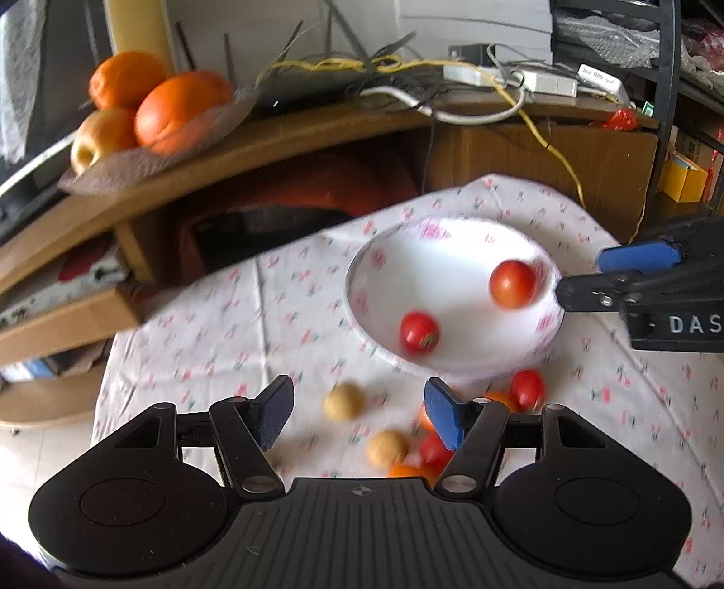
the point at x=406, y=278 vs the point at x=641, y=315 depth delta	8.6 inches
estimated depth of the larger tomato	9.7 inches
point-to-point distance the point at x=610, y=191–the small red tomato seen at x=420, y=332	19.0 inches
proximity winner the point at x=546, y=466 vs the point at x=343, y=443	The point at x=546, y=466
